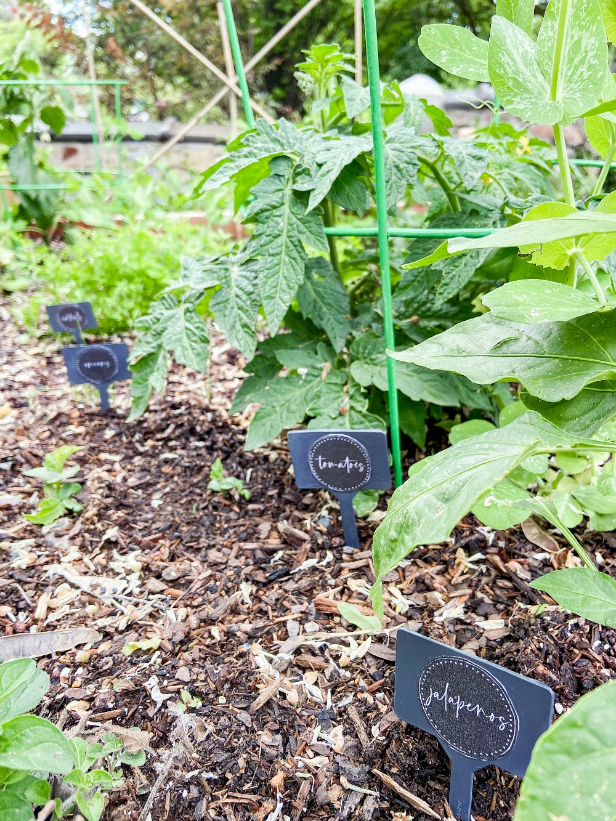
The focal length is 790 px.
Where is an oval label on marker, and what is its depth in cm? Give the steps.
Pixel: (468, 709)
Edges: (428, 663), (507, 752)
Size in pixels = √((507 − 428)² + (752 − 663)²) = 119 px
Real size ≈ 5.2 cm
Depth = focal length × real size ÷ size in pixels = 790 × 5.2 ÷ 119 = 34.5 cm
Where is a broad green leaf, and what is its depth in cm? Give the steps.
Pixel: (446, 493)
Edges: (371, 592), (531, 426)
Size in pixels = √((531 − 371)² + (592 − 426)²) = 231 px
Real size ≈ 9.3 cm
Depth = focal length × real size ÷ size in pixels = 790 × 9.3 ÷ 231 = 31.8 cm
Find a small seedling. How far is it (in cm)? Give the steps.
Pixel: (56, 486)
Edges: (48, 524), (65, 445)
Size in pixels = √((65 − 48)² + (524 − 445)²) = 81 px
Real size ≈ 5.8 cm
Depth = focal length × real size ÷ size in pixels = 790 × 5.8 ÷ 81 = 56.6 cm
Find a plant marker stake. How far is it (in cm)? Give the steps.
Pixel: (341, 467)
Edges: (290, 430), (385, 489)
Size in pixels = √((385 − 290)² + (489 − 430)²) = 112 px
Real size ≈ 6.8 cm
Depth = focal length × real size ÷ size in pixels = 790 × 6.8 ÷ 112 = 48.0 cm
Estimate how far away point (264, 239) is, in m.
0.46
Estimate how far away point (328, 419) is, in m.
0.50
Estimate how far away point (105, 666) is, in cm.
43.7
